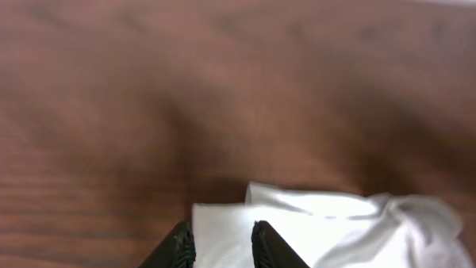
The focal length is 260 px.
> If I want the fingers aimed exactly at the white cloth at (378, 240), how do I shift them without going forward?
A: left 0.12 m; up 0.09 m
B: right 0.12 m; up 0.09 m
C: right 0.12 m; down 0.09 m
D: left 0.12 m; down 0.09 m
C
> What is the forward (approach-axis) distance from the jaw tips to the white cloth?
A: 0.13 m
B: 0.08 m
C: 0.05 m
D: 0.23 m
B
